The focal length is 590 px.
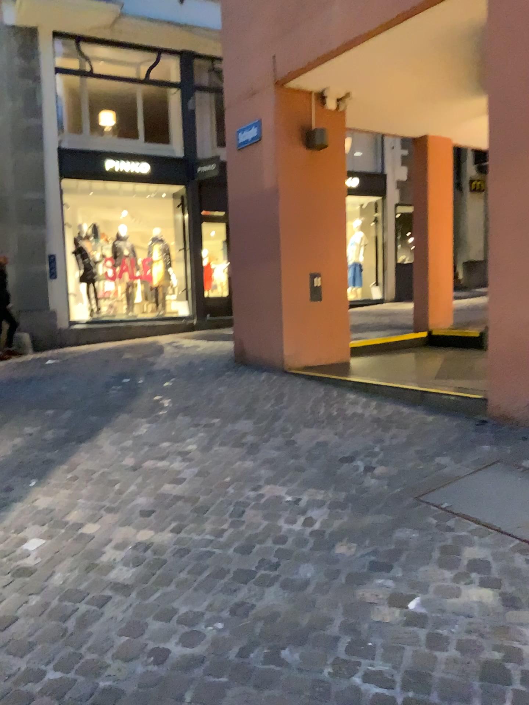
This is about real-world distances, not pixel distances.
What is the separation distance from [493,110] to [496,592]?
3.11 meters

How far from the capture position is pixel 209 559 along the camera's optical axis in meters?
2.50

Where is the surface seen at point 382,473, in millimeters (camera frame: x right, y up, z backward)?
(662, -714, -3250)

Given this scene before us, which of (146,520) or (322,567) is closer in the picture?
(322,567)

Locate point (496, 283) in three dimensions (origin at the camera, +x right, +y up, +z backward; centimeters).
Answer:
(150, 39, -378)

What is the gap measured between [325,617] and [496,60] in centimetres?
360

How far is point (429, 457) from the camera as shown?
3.44 metres

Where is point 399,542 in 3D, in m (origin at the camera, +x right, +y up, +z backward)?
(0.58, -0.84, -2.51)

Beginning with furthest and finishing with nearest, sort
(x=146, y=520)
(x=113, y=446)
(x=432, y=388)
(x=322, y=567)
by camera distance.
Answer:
(x=432, y=388), (x=113, y=446), (x=146, y=520), (x=322, y=567)

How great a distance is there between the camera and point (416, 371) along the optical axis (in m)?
4.84

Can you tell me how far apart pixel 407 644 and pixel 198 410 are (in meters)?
3.07

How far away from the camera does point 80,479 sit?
3477mm

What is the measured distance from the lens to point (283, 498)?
304 cm

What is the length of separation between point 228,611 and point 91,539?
91 centimetres

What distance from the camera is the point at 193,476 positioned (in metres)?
3.41

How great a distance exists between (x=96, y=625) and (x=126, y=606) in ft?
0.45

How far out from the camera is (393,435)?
3850 mm

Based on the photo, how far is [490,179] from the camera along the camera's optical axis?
12.8ft

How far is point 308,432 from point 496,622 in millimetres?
2164

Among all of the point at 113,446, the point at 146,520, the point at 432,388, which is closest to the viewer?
the point at 146,520

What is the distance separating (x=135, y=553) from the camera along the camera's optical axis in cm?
258

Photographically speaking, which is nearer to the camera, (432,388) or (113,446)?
(113,446)
